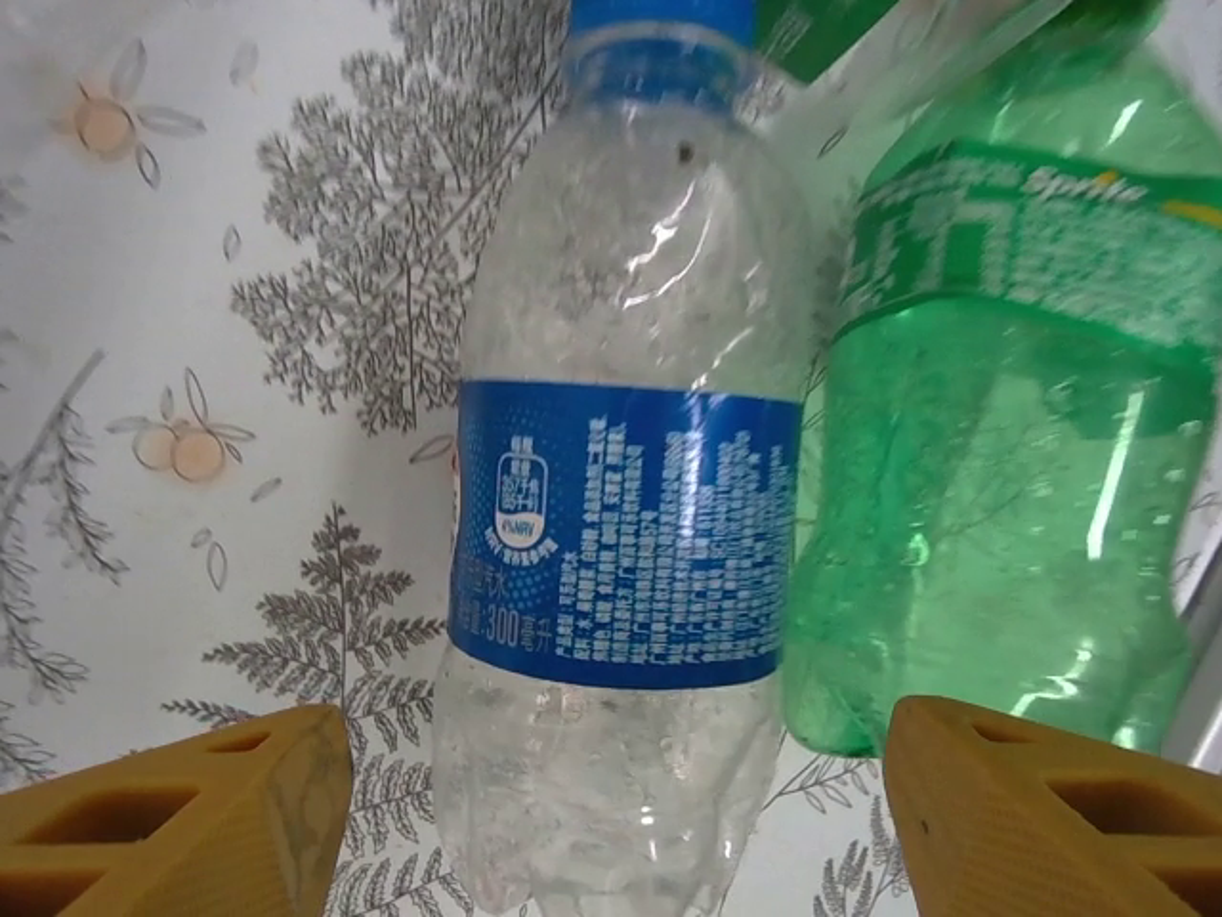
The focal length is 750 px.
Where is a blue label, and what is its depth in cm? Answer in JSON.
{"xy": [625, 514], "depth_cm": 10.3}
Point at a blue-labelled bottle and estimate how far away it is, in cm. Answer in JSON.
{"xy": [638, 335], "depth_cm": 10.3}
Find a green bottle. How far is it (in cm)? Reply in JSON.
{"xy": [1020, 390], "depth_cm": 11.0}
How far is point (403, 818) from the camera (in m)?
0.159
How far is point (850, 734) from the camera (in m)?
0.120
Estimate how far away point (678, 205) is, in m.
0.104
